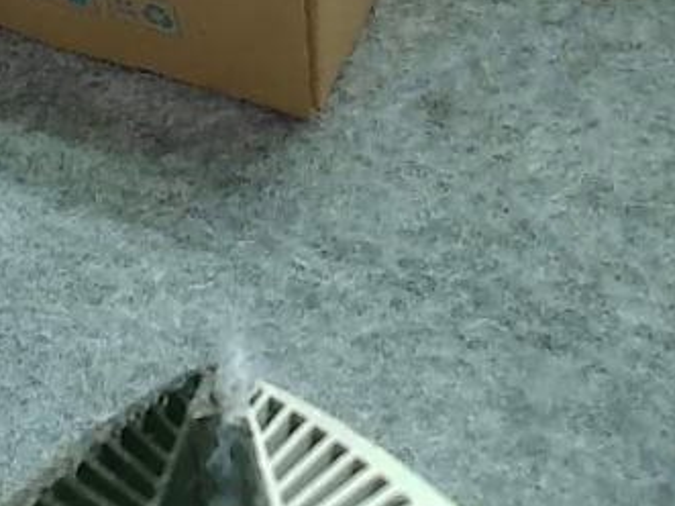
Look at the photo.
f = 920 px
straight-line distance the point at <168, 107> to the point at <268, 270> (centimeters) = 5
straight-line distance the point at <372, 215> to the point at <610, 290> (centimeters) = 6
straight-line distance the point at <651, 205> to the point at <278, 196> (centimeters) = 9
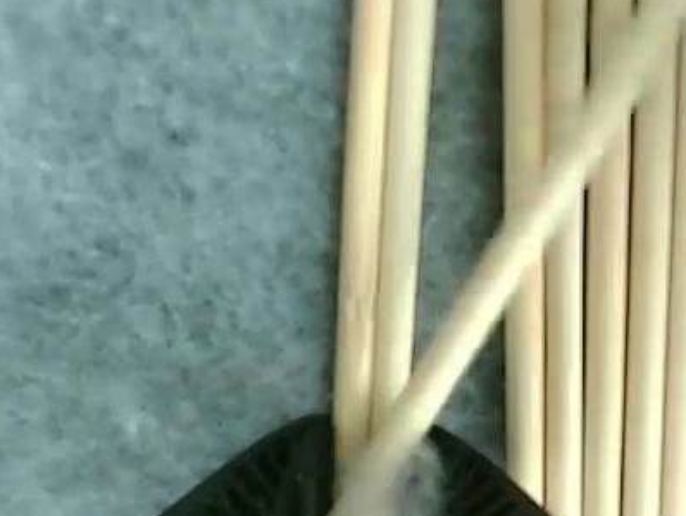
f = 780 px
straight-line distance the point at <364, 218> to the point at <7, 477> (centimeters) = 7
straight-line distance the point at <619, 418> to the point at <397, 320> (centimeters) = 4
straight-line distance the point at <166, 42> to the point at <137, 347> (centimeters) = 4
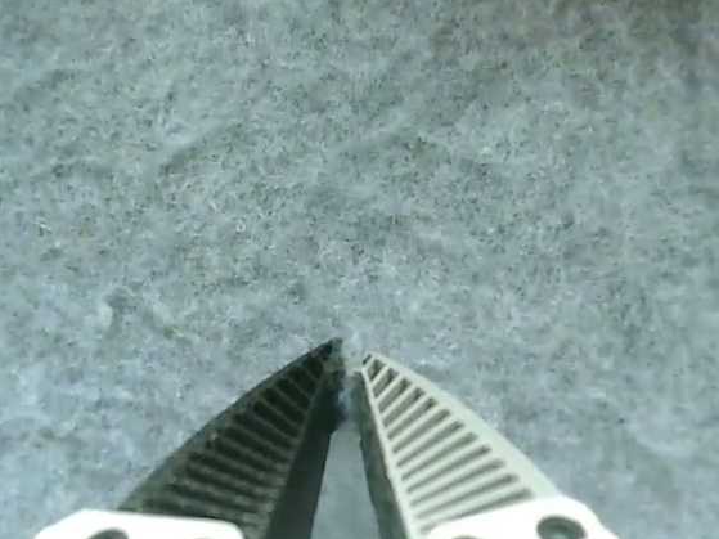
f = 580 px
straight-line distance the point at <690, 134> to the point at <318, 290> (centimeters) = 9
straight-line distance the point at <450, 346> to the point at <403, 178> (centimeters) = 4
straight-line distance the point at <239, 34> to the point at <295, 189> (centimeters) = 4
